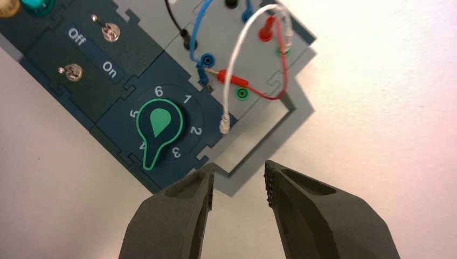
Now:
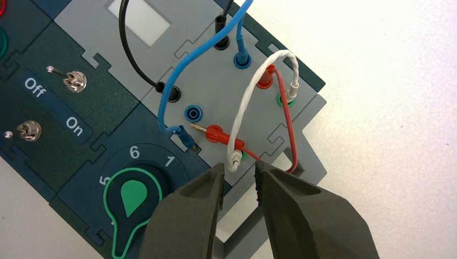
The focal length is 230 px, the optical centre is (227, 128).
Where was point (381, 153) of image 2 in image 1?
[365, 110]
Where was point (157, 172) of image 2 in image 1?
[178, 105]
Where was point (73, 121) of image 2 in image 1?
[108, 65]
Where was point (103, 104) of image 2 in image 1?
[133, 51]
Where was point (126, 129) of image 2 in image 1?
[152, 72]
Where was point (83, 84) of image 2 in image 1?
[117, 35]
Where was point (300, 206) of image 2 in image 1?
on the gripper
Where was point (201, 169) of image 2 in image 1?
[213, 107]
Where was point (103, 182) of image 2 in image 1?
[133, 114]
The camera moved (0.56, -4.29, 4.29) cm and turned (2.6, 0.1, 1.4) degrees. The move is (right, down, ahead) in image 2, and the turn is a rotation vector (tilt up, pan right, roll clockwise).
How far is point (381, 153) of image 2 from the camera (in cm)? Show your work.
Same point in image 1: (365, 110)
Lens distortion: small
Without the rotation = (365, 110) rotated by (-2.6, -0.1, -1.4) degrees = (364, 117)
Shift in y = 117 - 153 = -36 px
Pixels from centre = 117 - 128 = -11 px
Depth = (focal length * move down - pixels from centre * move ahead) / shift = (230 * (-4.29) - (-11) * 4.29) / (-36) = (-986.7 - (-47.19)) / (-36) = -939.51 / (-36) = 26.1 cm
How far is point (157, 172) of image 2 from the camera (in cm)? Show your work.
Same point in image 1: (178, 105)
Lens distortion: small
Without the rotation = (178, 105) rotated by (-2.6, -0.1, -1.4) degrees = (177, 117)
Shift in y = 117 - 172 = -55 px
Pixels from centre = 117 - 128 = -11 px
Depth = (focal length * move down - pixels from centre * move ahead) / shift = (230 * (-4.29) - (-11) * 4.29) / (-55) = (-986.7 - (-47.19)) / (-55) = -939.51 / (-55) = 17.1 cm
